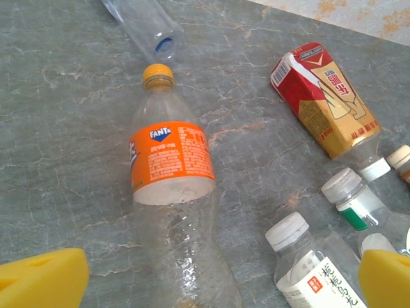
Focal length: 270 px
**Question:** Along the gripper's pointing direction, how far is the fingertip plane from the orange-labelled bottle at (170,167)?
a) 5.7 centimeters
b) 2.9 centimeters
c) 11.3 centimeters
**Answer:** c

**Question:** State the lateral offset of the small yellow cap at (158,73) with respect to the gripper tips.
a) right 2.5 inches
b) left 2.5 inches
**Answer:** b

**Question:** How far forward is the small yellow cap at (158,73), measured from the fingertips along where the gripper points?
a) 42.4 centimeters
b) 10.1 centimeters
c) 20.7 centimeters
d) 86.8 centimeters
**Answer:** c

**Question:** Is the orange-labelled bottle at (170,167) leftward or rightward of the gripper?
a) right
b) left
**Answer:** b

